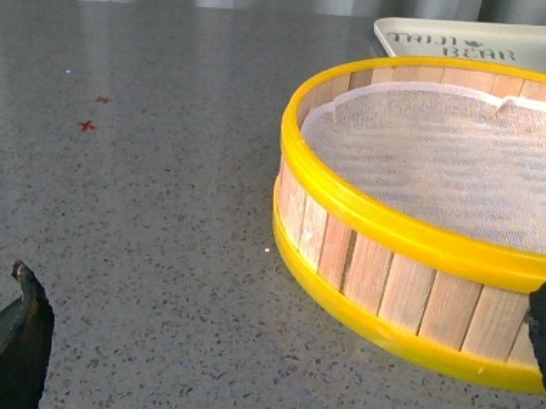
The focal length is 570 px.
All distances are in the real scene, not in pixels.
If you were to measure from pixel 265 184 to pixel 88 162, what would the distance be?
0.391 ft

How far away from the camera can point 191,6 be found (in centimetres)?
71.2

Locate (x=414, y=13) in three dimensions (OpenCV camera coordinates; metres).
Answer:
(0.179, -0.242, 0.731)

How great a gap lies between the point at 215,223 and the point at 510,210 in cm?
16.1

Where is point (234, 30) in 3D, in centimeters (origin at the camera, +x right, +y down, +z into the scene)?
(-4.5, -19.8, 64.6)

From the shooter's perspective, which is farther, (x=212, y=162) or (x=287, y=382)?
(x=212, y=162)

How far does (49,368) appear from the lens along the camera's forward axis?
0.234 m

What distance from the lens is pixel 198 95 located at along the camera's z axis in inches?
18.76

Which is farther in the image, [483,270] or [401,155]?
[401,155]

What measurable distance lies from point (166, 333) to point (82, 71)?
1.090ft

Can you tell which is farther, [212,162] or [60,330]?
[212,162]

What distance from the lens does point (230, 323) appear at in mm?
264

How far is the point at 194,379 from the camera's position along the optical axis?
236 mm

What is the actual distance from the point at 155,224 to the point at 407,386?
15.9 cm

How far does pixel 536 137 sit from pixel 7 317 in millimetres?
372

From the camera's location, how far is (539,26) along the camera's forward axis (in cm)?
70.2

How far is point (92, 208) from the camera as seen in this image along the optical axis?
330mm

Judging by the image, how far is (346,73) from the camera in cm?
36.5

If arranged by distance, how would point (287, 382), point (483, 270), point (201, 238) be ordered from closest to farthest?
1. point (483, 270)
2. point (287, 382)
3. point (201, 238)

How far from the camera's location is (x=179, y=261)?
0.974 ft

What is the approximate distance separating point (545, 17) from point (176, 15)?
1.489 ft

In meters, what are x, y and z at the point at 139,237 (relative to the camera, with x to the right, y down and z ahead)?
(-0.073, 0.018, 0.311)

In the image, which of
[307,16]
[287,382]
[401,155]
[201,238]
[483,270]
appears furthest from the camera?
[307,16]
